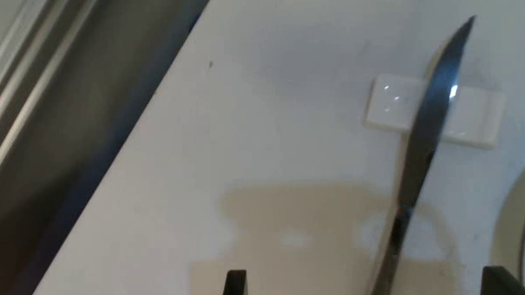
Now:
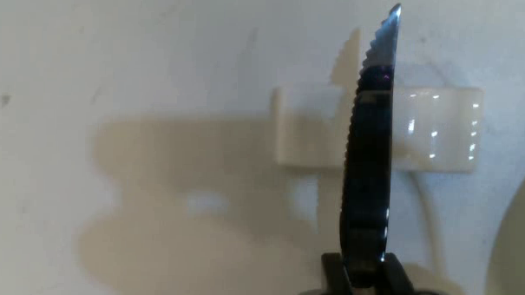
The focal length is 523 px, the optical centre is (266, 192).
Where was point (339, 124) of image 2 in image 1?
[410, 100]
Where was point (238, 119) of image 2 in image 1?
[348, 93]
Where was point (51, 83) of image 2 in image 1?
[243, 58]
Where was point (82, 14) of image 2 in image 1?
[270, 20]
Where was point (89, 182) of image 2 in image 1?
[251, 119]
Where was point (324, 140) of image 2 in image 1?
[399, 109]
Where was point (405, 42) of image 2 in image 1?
[465, 59]
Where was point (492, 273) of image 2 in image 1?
[499, 218]
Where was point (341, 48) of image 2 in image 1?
[422, 58]
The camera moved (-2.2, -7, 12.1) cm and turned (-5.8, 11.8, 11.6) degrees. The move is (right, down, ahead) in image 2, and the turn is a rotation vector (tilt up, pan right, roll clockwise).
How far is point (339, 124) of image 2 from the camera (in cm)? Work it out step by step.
Match in image 1: (410, 100)
Lens distortion: small
With the camera's turn undone = (410, 100) rotated by (5.8, -11.8, -11.6) degrees = (275, 32)
Parallax in y = 32 - 124 = -92 px
Pixels from centre = 32 - 192 = -160 px
Depth = (focal length × move down - pixels from centre × move ahead) / parallax = (523 × (-7) - (-160) × 12.1) / (-92) = (-3661 - (-1936)) / (-92) = -1725 / (-92) = 18.8 cm
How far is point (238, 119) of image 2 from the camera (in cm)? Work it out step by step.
Match in image 1: (348, 93)
Lens distortion: small
With the camera's turn undone = (348, 93) rotated by (5.8, -11.8, -11.6) degrees = (214, 34)
Parallax in y = 34 - 119 = -85 px
Pixels from centre = 34 - 192 = -158 px
Depth = (focal length × move down - pixels from centre × move ahead) / parallax = (523 × (-7) - (-158) × 12.1) / (-85) = (-3661 - (-1911.8)) / (-85) = -1749.2 / (-85) = 20.6 cm
